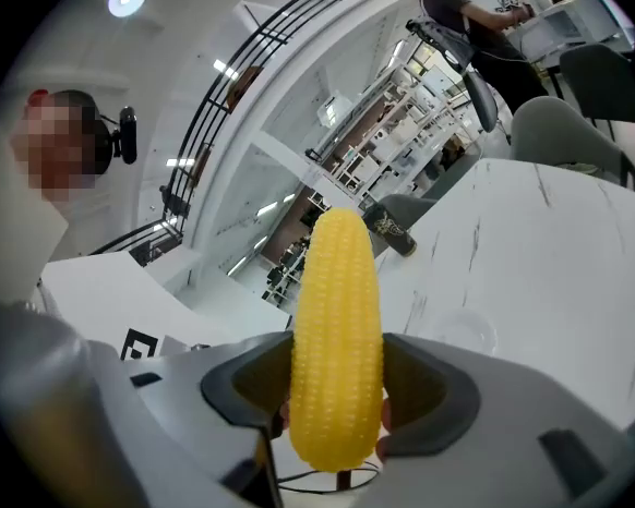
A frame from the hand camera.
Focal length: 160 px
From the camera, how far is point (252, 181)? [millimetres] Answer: It's about 3320 mm away.
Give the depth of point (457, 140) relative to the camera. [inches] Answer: I'd estimate 64.4 in.
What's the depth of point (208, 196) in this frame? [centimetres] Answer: About 235.6 cm.
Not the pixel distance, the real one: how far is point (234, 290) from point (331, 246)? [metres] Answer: Close to 4.792 m.
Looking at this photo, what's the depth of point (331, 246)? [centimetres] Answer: Around 11.1 cm.
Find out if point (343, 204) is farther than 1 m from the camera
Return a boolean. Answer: true
